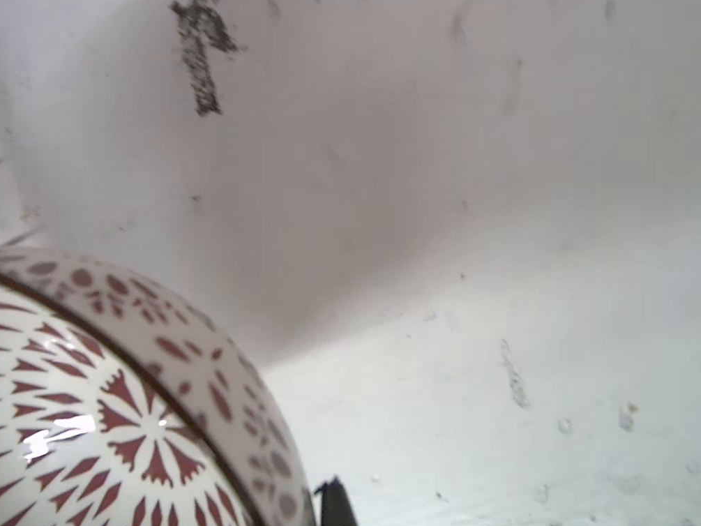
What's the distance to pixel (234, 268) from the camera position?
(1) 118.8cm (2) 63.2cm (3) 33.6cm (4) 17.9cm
4
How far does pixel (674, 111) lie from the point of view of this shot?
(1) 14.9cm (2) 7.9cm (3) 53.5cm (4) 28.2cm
1
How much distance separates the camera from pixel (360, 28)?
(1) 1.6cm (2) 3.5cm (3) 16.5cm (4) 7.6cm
3
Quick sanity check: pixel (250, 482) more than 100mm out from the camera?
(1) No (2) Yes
1
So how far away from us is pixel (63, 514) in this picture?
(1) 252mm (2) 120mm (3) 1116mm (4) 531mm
2
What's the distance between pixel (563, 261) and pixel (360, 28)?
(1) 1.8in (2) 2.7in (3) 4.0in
3
